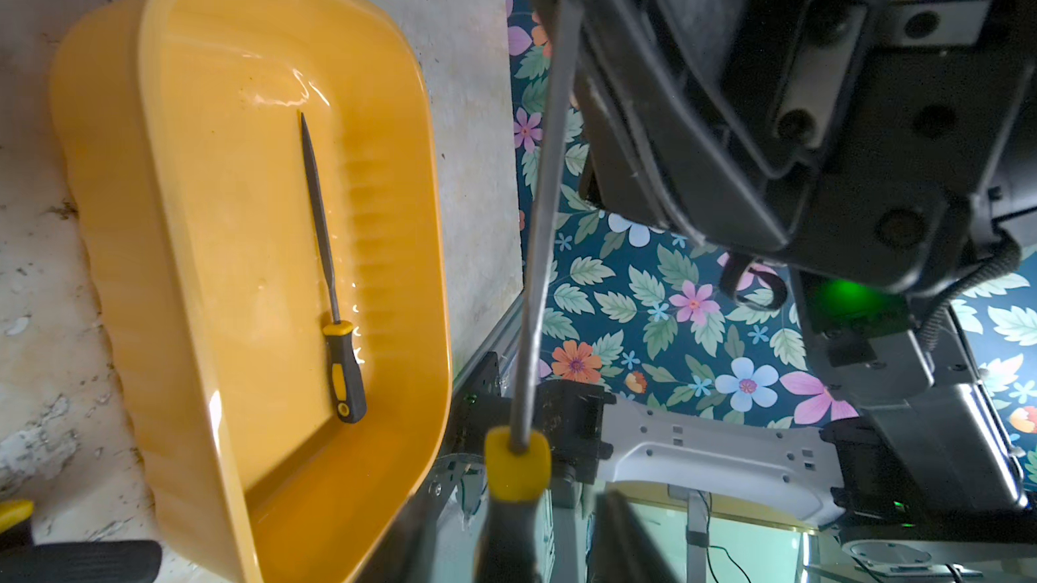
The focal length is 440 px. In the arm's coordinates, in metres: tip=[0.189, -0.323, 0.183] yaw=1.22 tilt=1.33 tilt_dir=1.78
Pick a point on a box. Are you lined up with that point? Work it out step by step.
Box: pixel (258, 301)
Going straight down, the gripper lands at: (10, 443)
Gap right in the picture: about 0.088 m
Gap up in the picture: about 0.043 m
Picture right, in the arm's axes = (cos(yaw), sin(yaw)) = (cos(1.22), sin(1.22)) = (0.344, 0.939)
Picture up, in the arm's axes = (-sin(yaw), cos(yaw)) = (-0.939, 0.344)
Move = gap right * picture right + gap up * picture up = 0.088 * (0.344, 0.939) + 0.043 * (-0.939, 0.344) = (-0.010, 0.097) m
Goal = tip + move = (0.189, -0.323) + (-0.010, 0.097) = (0.179, -0.226) m
Distance to move = sqrt((-0.010)^2 + 0.097^2) = 0.098 m
Lined up (within 0.02 m)? 0.098 >= 0.02, so no
